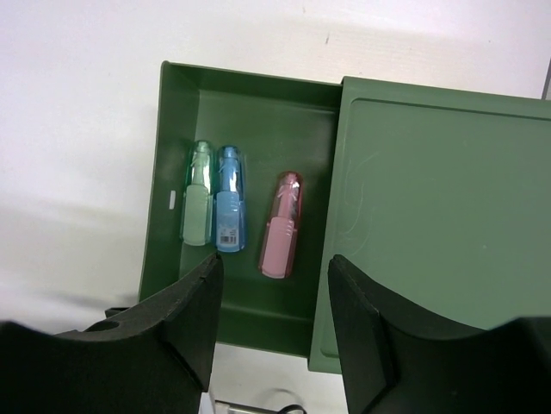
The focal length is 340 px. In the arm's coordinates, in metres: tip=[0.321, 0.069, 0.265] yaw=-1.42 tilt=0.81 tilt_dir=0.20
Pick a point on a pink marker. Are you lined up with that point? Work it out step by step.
Pink marker: pixel (281, 226)
Going straight down, the gripper lands at: (283, 231)
Gap right in the image: about -0.001 m
Gap up in the image: about 0.004 m
Image right, in the arm's axes = (cos(yaw), sin(yaw)) = (cos(-1.42), sin(-1.42)) = (0.150, -0.989)
Image up, in the arm's axes = (-sin(yaw), cos(yaw)) = (0.989, 0.150)
Move = gap right * image right + gap up * image up = -0.001 * (0.150, -0.989) + 0.004 * (0.989, 0.150) = (0.004, 0.002) m
Goal = tip + move = (0.321, 0.069) + (0.004, 0.002) = (0.325, 0.071) m
Length of the move = sqrt(0.004^2 + 0.002^2) = 0.004 m
Lined up (within 0.02 m)? 0.004 < 0.02, so yes
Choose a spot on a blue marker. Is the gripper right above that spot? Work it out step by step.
Blue marker: pixel (230, 198)
Going straight down, the gripper lands at: (283, 231)
Gap right in the image: about -0.043 m
Gap up in the image: about 0.026 m
Image right, in the arm's axes = (cos(yaw), sin(yaw)) = (cos(-1.42), sin(-1.42)) = (0.150, -0.989)
Image up, in the arm's axes = (-sin(yaw), cos(yaw)) = (0.989, 0.150)
Move = gap right * image right + gap up * image up = -0.043 * (0.150, -0.989) + 0.026 * (0.989, 0.150) = (0.019, 0.046) m
Goal = tip + move = (0.321, 0.069) + (0.019, 0.046) = (0.340, 0.115) m
Length of the move = sqrt(0.019^2 + 0.046^2) = 0.050 m
Lined up (within 0.02 m)? 0.050 >= 0.02, so no
